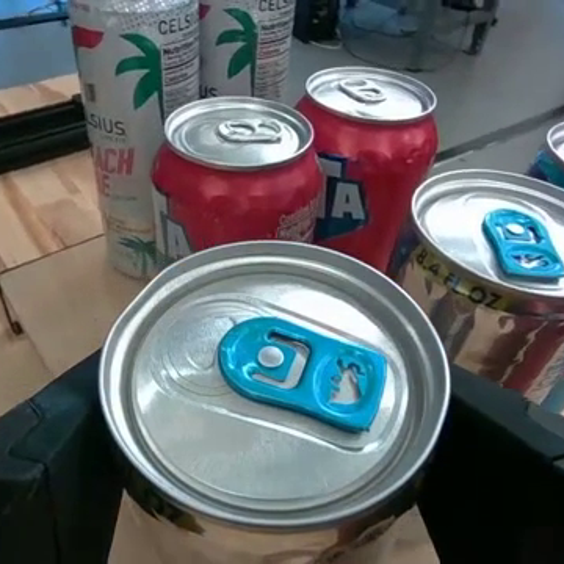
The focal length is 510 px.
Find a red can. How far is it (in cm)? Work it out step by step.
Position in the image: (238, 180)
Edges: (153, 186), (317, 161)
Apparent size = √((317 - 153)² + (186 - 161)²) = 166 px
Physical size ≈ 5.9 cm
Depth = focal length · physical size / apparent size = 510 · 5.9 / 166 = 18.1 cm
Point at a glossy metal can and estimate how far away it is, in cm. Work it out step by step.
Position in the image: (274, 381)
Edges: (102, 402), (447, 402)
Apparent size = 447 - 102 = 345 px
Physical size ≈ 5.1 cm
Depth = focal length · physical size / apparent size = 510 · 5.1 / 345 = 7.5 cm
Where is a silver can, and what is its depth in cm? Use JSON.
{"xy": [135, 38], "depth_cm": 20.7}
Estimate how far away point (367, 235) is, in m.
0.222
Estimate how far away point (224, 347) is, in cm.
7.7
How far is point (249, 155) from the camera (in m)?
0.174
